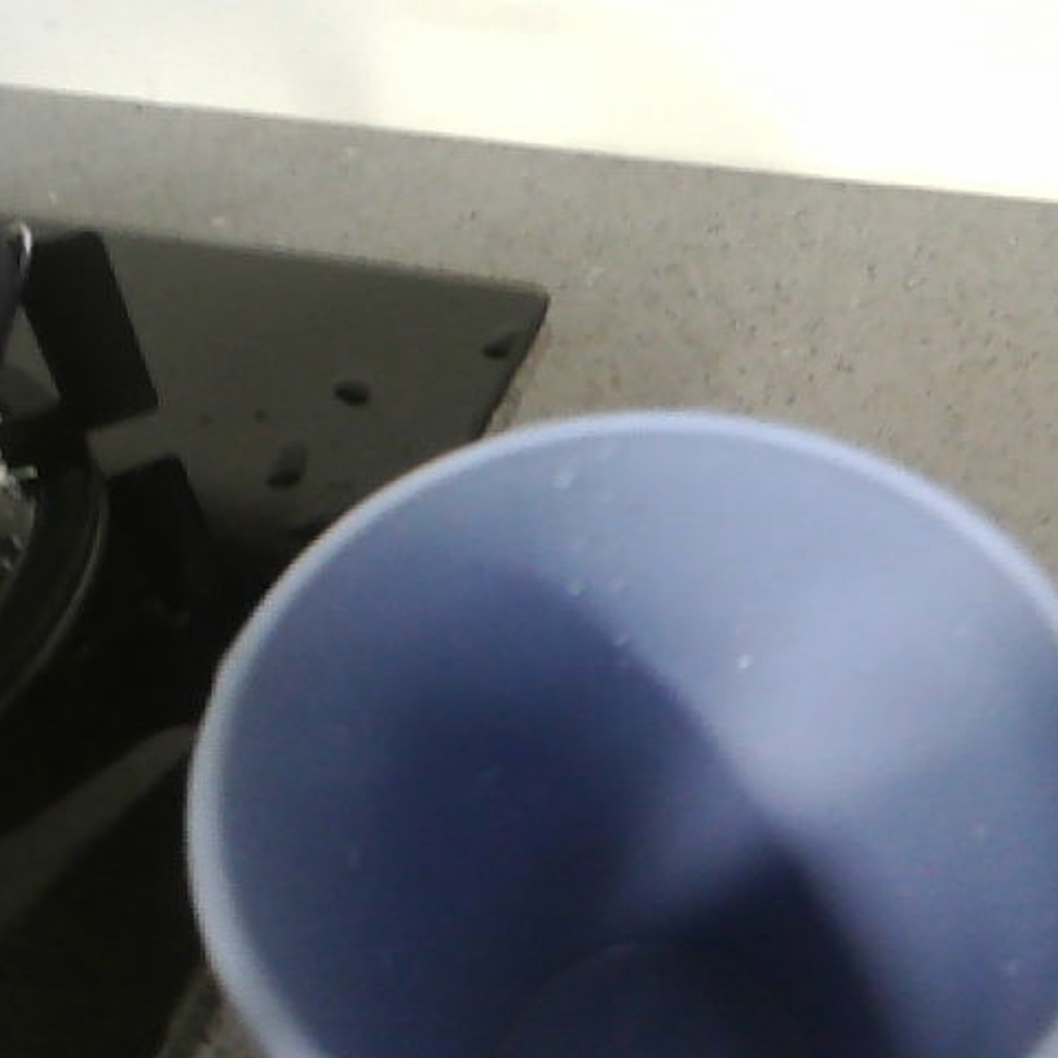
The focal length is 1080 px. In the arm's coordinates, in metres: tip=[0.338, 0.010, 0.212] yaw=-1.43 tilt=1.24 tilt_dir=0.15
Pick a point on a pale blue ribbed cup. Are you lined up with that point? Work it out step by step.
Pale blue ribbed cup: pixel (657, 732)
Spot straight below the gripper: (656, 1040)
Gap right in the picture ≈ 0.001 m
Gap up in the picture ≈ 0.017 m
Picture right, in the arm's axes = (cos(yaw), sin(yaw)) = (cos(-1.43), sin(-1.43)) = (0.140, -0.990)
Picture up, in the arm's axes = (-sin(yaw), cos(yaw)) = (0.990, 0.140)
Move = gap right * picture right + gap up * picture up = 0.001 * (0.140, -0.990) + 0.017 * (0.990, 0.140) = (0.017, 0.001) m
Target = tip + move = (0.338, 0.010) + (0.017, 0.001) = (0.355, 0.011) m
Length of the move = sqrt(0.017^2 + 0.001^2) = 0.017 m
Lined up (within 0.02 m)? 0.017 < 0.02, so yes
